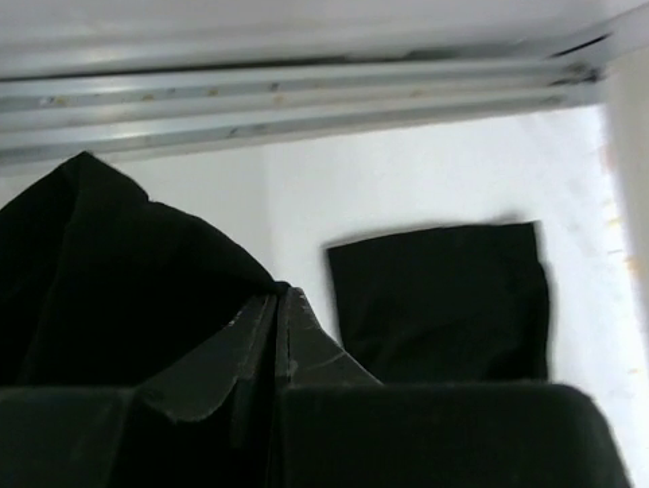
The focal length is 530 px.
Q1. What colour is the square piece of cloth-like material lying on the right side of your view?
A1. It is black.

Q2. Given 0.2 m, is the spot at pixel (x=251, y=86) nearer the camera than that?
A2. no

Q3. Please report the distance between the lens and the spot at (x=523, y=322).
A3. 0.468 m

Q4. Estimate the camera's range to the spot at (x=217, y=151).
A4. 0.352 m

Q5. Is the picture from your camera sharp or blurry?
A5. It is somewhat blurry, with soft edges on the background and on the dark items.

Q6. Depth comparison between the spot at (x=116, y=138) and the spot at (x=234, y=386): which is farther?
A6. the spot at (x=116, y=138)

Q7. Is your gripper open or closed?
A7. It looks closed, with the fingertips meeting at the edge of a dark piece of material.

